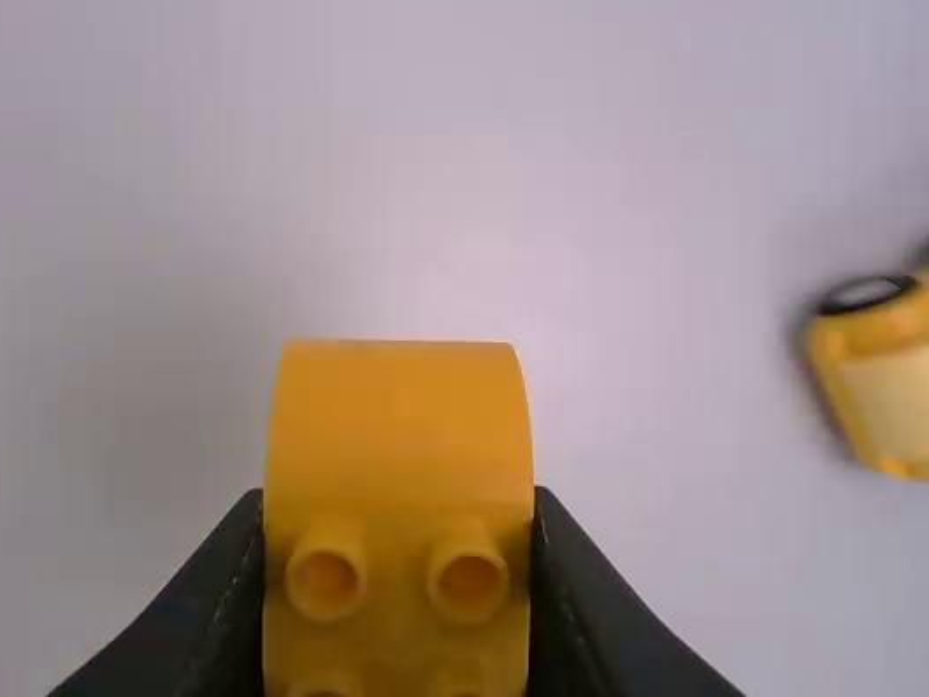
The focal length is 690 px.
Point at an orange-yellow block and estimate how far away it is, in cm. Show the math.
Pixel: (399, 478)
Edges: (265, 518), (530, 521)
Size in pixels = sqrt((530 - 265)**2 + (521 - 518)**2) = 265 px
True size ~ 3.1 cm
Depth = focal length * true size / size in pixels = 690 * 3.1 / 265 = 8.1 cm
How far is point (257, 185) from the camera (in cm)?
21.0
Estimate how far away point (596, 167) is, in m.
0.223
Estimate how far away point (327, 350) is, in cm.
9.5
